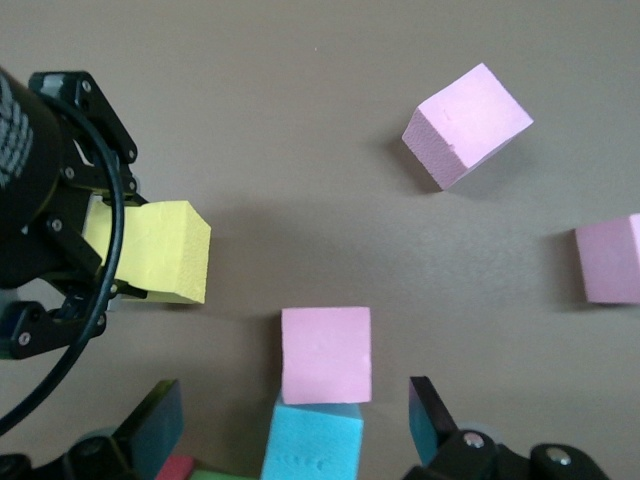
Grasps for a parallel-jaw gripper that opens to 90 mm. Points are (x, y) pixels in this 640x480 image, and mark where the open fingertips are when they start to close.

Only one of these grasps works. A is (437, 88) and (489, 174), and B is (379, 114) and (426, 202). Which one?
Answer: A

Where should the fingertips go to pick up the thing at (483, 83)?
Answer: [[432, 92], [486, 175]]

